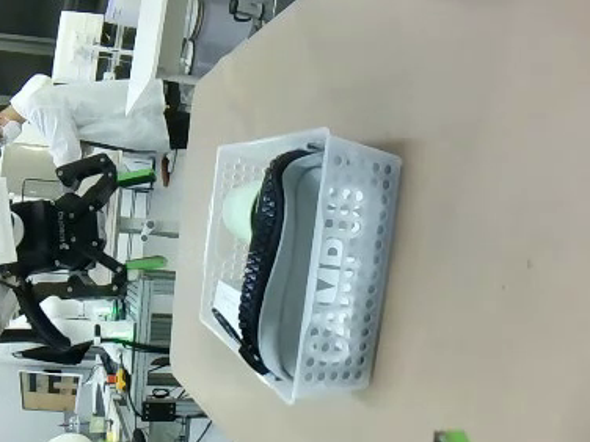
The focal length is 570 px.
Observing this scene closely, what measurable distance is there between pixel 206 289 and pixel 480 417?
16.34 inches

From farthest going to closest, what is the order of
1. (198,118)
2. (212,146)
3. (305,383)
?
(198,118) > (212,146) > (305,383)

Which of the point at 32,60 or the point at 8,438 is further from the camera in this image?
the point at 32,60

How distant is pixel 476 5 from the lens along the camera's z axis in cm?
37.9

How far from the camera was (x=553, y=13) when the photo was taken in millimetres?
311

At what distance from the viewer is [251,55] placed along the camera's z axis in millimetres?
817

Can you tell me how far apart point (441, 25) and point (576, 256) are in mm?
216

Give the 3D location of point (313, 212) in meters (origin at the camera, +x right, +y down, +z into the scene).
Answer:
(0.015, -0.007, 0.460)

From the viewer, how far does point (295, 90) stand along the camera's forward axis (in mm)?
664

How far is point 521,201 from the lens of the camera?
0.330 m

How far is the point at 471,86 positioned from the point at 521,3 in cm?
7.1

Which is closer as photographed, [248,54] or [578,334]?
[578,334]

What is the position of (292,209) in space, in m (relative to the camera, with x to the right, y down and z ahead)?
(-0.002, -0.010, 0.464)

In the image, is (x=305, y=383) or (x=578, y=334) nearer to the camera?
(x=578, y=334)

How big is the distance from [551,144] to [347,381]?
0.251m

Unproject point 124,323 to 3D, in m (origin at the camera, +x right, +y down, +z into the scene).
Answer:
(-0.699, 0.417, 2.238)

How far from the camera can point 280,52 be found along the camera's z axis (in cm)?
71.9

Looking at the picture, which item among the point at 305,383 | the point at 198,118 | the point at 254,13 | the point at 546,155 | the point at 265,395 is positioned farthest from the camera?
the point at 254,13

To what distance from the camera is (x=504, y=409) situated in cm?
31.9

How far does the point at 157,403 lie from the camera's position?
7.597 feet

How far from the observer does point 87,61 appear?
418.7 cm

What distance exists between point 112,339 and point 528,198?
2031 mm

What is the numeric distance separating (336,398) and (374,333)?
0.299 ft
